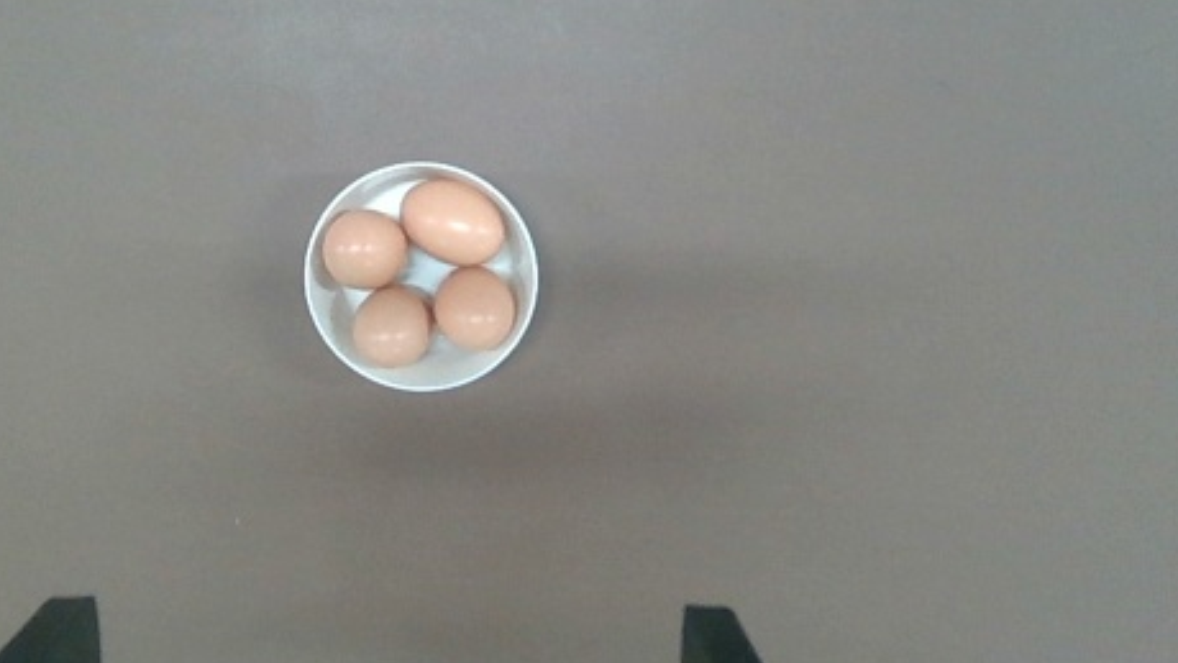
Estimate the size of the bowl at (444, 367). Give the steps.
Actual size ≈ 12.0 cm
Edge pixels: (306, 276), (536, 276)
Size in the image = 536 − 306 = 230 px
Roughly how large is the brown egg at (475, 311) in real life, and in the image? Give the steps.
Actual size ≈ 4.3 cm
Edge pixels: (475, 267), (475, 349)
Size in the image = 349 − 267 = 82 px
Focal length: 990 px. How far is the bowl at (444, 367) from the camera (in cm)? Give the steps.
Depth = focal length × actual size ÷ size in the image = 990 × 12.0 ÷ 230 = 51.7 cm
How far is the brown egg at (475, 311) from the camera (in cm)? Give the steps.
Depth = focal length × actual size ÷ size in the image = 990 × 4.3 ÷ 82 = 51.9 cm
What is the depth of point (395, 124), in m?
0.541
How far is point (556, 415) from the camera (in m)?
0.569
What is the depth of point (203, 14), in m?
0.533
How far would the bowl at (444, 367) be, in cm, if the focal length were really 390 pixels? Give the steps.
Depth = focal length × actual size ÷ size in the image = 390 × 12.0 ÷ 230 = 20.3 cm
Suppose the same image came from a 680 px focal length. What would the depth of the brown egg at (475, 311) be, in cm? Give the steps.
Depth = focal length × actual size ÷ size in the image = 680 × 4.3 ÷ 82 = 35.7 cm
